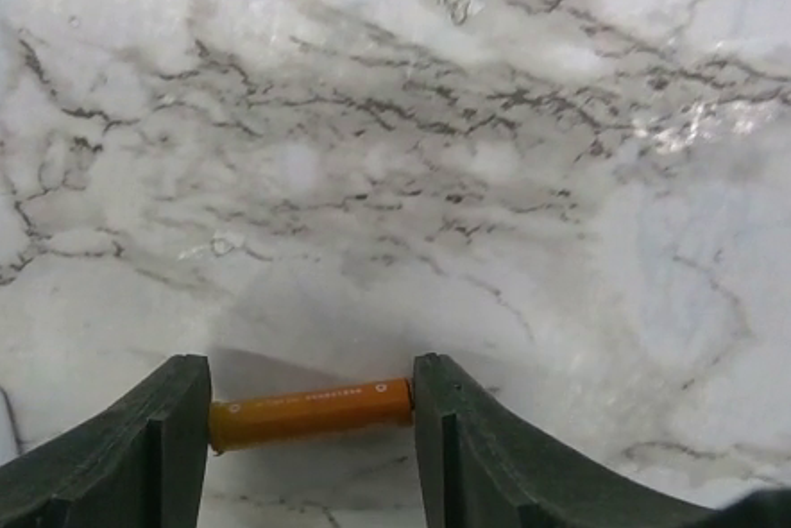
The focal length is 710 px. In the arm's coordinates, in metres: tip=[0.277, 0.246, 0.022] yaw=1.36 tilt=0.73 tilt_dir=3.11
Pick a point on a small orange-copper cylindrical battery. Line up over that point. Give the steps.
Small orange-copper cylindrical battery: at (310, 412)
Where the gripper would land: (319, 363)
Error right in the image ≈ 0.000 m
Error up in the image ≈ -0.008 m
Image right, in the arm's axes = (cos(yaw), sin(yaw)) = (cos(1.36), sin(1.36)) = (0.209, 0.978)
Image up, in the arm's axes = (-sin(yaw), cos(yaw)) = (-0.978, 0.209)
Move = error right × image right + error up × image up = 0.000 × (0.209, 0.978) + (-0.008) × (-0.978, 0.209) = (0.008, -0.002) m
New position = tip + move = (0.277, 0.246) + (0.008, -0.002) = (0.285, 0.244) m
Length of the move = √(0.008² + (-0.002)²) = 0.008 m
Lined up already (within 0.02 m)? 0.008 < 0.02, so yes
